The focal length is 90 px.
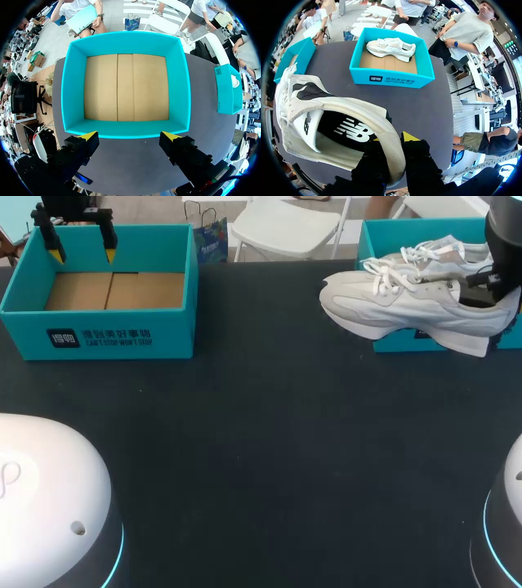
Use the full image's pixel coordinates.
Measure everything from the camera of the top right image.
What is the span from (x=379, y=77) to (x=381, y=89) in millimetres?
91

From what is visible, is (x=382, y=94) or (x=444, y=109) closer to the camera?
(x=382, y=94)

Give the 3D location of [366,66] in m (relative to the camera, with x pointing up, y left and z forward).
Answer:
(0.186, 0.168, 0.423)

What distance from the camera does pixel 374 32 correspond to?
14.50 inches

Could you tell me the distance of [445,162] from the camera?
0.458m

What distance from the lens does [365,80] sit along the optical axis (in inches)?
14.16

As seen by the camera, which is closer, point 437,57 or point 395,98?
point 395,98

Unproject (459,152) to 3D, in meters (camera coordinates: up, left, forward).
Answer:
(-1.170, -1.411, 1.296)

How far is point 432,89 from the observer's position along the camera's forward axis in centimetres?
53.7

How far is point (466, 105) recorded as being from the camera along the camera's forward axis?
189.0 centimetres

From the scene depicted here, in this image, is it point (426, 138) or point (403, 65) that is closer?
point (426, 138)

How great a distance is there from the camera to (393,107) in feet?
1.407

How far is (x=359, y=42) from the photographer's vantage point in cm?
30.4

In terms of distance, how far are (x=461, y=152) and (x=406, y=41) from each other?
231.1 centimetres

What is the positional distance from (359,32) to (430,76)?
1.160 metres

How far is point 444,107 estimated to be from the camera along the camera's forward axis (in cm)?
54.2

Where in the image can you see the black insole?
(344,130)

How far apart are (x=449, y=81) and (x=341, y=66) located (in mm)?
2159
